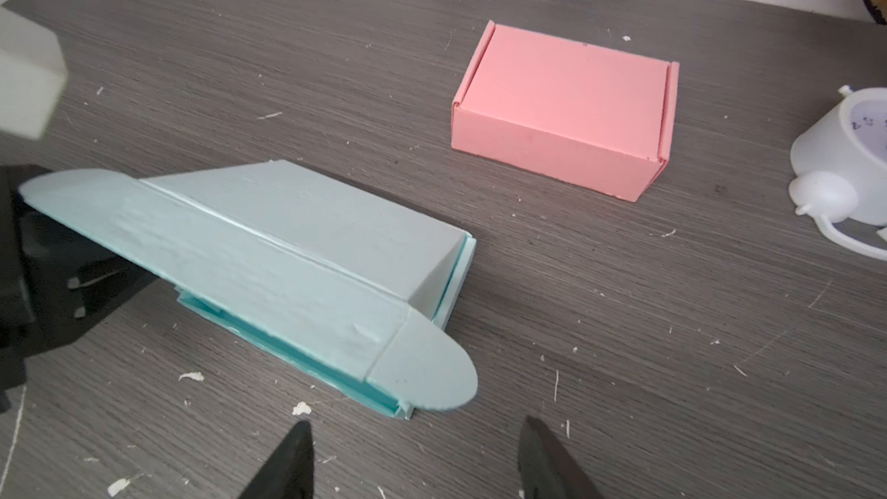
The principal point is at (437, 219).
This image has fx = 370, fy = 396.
Describe the white alarm clock's position with the gripper's fingertips as the reference point: three values x, y, z in mm, camera axes x right, y forward, z up. 285, 152, 92
